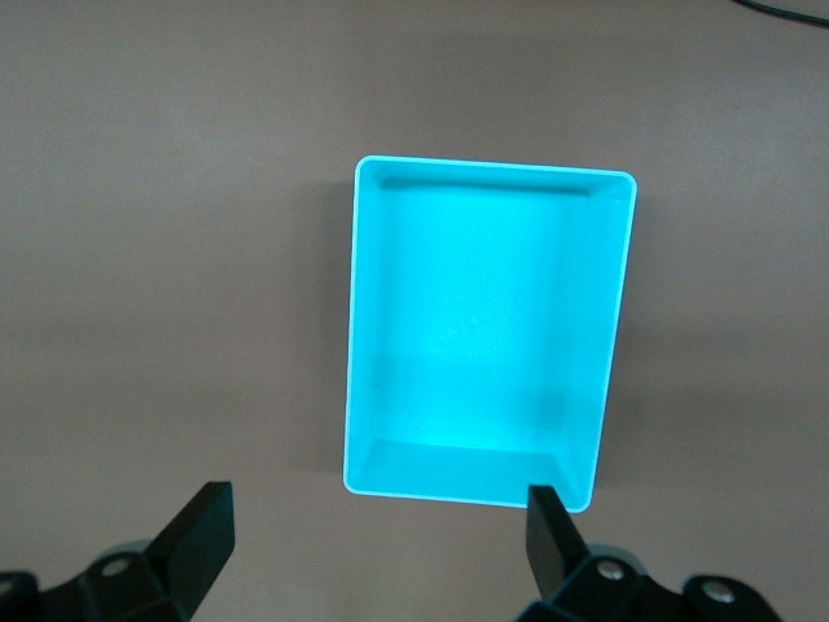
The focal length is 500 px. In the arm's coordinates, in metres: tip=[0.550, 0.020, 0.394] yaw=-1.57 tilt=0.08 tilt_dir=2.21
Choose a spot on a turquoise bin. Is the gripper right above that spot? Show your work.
Turquoise bin: at (487, 264)
Spot straight below the gripper: (428, 307)
Gap right in the image ≈ 0.065 m
Gap up in the image ≈ 0.047 m
Image right, in the arm's axes = (cos(yaw), sin(yaw)) = (cos(-1.57), sin(-1.57)) = (0.001, -1.000)
Image up, in the arm's axes = (-sin(yaw), cos(yaw)) = (1.000, 0.001)
Move = gap right × image right + gap up × image up = 0.065 × (0.001, -1.000) + 0.047 × (1.000, 0.001) = (0.047, -0.065) m
New position = tip + move = (0.550, 0.020) + (0.047, -0.065) = (0.597, -0.045) m
Distance to move = √(0.047² + (-0.065)²) = 0.080 m
Lined up (within 0.02 m)? 0.080 ≥ 0.02, so no
